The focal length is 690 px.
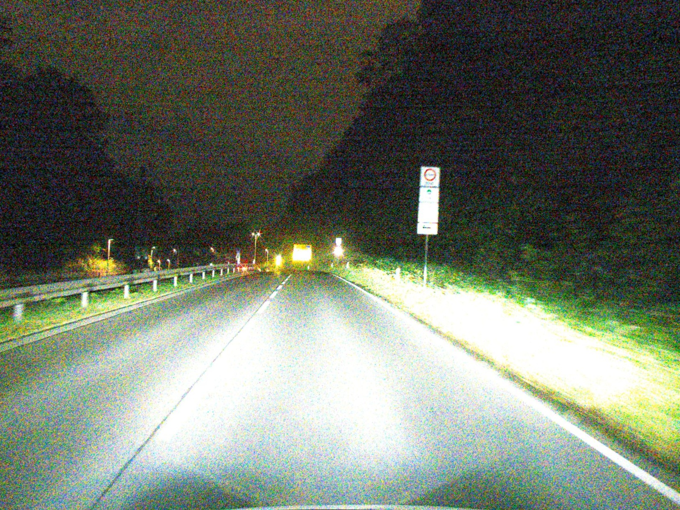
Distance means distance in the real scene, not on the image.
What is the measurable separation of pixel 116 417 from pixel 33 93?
42097 millimetres

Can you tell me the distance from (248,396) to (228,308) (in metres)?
11.8

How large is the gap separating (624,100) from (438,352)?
4656 mm

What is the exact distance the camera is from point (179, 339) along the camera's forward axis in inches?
485

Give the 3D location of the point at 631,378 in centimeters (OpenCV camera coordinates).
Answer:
(221, 89, 526)

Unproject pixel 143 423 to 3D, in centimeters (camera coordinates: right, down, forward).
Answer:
(-178, 145, 619)

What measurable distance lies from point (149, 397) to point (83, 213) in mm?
48059

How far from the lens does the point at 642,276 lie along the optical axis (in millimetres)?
7813

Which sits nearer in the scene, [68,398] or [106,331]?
[68,398]

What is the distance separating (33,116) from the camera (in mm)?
42786

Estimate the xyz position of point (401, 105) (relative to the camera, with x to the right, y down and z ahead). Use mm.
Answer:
(3726, -8610, 41441)

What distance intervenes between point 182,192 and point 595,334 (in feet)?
151

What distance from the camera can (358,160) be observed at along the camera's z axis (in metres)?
63.0

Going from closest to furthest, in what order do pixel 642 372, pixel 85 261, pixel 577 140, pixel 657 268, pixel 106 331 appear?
1. pixel 642 372
2. pixel 657 268
3. pixel 577 140
4. pixel 106 331
5. pixel 85 261

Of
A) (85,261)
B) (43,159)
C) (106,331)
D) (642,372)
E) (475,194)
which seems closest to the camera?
(642,372)

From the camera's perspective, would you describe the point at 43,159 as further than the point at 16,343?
Yes

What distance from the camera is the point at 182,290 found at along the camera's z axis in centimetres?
2619

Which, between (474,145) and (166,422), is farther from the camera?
(474,145)

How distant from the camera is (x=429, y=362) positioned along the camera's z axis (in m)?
10.0

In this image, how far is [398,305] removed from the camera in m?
20.1

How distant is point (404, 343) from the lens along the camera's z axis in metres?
12.0

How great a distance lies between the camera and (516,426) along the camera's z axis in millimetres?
6362

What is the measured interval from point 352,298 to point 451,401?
16.4m
